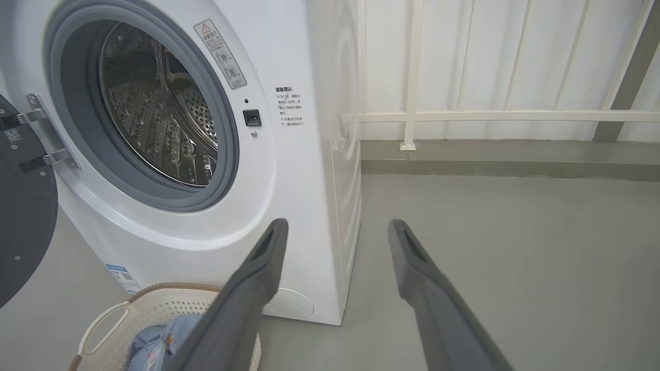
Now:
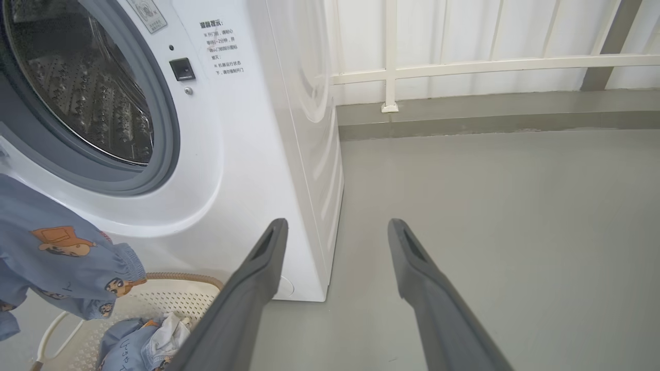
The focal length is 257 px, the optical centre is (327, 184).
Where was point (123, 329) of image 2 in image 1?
[152, 333]
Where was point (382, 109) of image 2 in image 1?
[401, 147]
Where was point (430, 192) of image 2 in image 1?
[444, 229]
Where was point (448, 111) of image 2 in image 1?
[463, 153]
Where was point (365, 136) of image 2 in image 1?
[382, 170]
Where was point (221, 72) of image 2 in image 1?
[286, 124]
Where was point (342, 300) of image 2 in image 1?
[356, 326]
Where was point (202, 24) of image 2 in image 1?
[277, 89]
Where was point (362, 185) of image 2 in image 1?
[379, 218]
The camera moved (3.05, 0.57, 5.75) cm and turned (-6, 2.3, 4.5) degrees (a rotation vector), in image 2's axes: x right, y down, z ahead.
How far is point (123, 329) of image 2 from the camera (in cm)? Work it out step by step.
Same point in image 1: (152, 333)
Lens distortion: too large to triangulate
Depth by eye ~ 45.3 cm
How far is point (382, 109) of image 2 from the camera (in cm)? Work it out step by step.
Same point in image 1: (401, 147)
Lens distortion: small
Without the rotation = (401, 147) rotated by (6, -2.3, -4.5) degrees = (387, 114)
Parallax in x = 387 - 382 = 5 px, too small to triangulate
Depth by eye ~ 106.8 cm
